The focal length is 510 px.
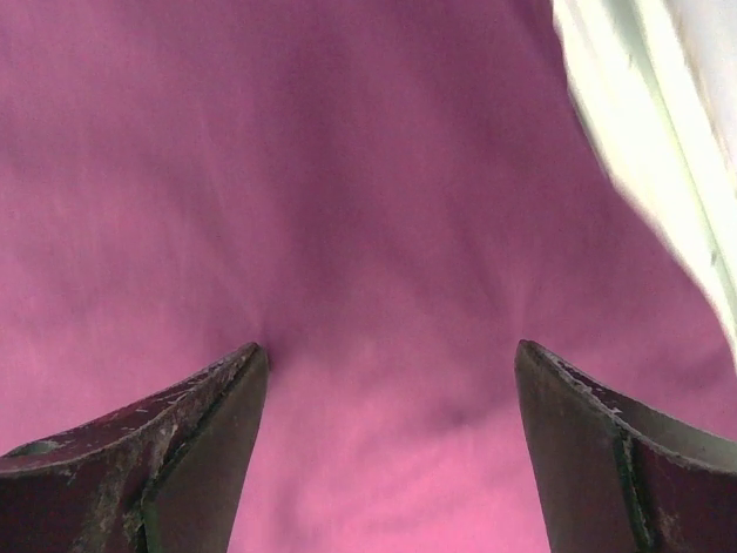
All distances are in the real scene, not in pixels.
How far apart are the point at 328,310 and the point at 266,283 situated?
0.019 m

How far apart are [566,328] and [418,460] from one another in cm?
6.8

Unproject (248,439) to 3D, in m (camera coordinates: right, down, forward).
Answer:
(-0.031, 0.042, 0.132)

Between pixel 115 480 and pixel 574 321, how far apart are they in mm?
131

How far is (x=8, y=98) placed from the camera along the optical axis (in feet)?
0.432

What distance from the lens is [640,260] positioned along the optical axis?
0.147 metres

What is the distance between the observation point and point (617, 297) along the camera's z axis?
15.2cm

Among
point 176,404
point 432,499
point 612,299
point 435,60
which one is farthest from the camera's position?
point 432,499

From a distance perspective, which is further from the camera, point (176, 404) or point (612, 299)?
point (612, 299)

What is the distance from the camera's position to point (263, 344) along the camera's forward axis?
15.7 centimetres

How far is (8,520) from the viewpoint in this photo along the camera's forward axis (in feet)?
0.175

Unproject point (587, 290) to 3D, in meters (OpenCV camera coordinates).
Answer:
(0.067, 0.004, 0.150)

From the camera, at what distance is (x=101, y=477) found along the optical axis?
0.068m

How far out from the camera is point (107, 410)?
6.58 inches

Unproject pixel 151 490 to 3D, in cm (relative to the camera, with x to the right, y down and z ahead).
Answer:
(-3.4, 3.4, 8.2)

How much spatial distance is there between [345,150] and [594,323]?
93 mm

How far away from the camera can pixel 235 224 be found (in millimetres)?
143

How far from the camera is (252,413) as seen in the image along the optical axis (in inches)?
5.37

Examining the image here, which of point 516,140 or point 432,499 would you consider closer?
point 516,140

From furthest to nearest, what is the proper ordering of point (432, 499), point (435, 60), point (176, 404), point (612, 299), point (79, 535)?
1. point (432, 499)
2. point (612, 299)
3. point (435, 60)
4. point (176, 404)
5. point (79, 535)

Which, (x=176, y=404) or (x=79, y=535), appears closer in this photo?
(x=79, y=535)

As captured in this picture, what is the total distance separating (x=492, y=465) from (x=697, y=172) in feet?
0.443
